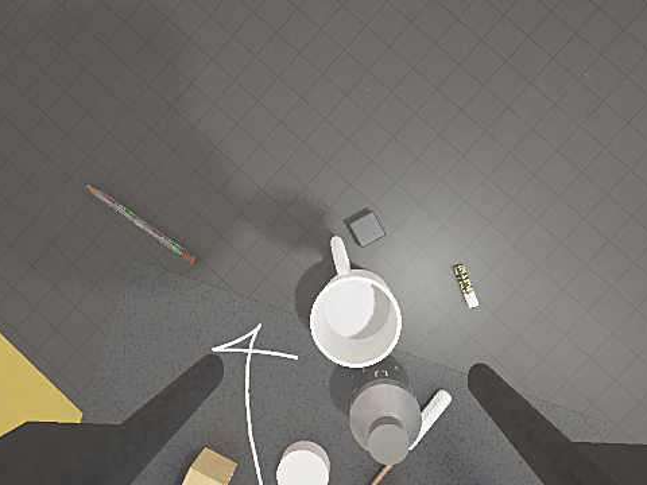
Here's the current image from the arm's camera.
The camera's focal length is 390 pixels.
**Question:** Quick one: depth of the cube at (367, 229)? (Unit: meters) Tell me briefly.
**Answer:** Its depth is about 0.380m.

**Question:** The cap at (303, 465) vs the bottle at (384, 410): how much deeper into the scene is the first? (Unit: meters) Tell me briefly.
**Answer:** by 0.096m

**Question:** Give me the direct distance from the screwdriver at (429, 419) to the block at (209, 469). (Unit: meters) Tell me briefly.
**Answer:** Just about 0.227m.

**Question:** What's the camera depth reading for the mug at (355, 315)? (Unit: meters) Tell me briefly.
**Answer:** Around 0.404m.

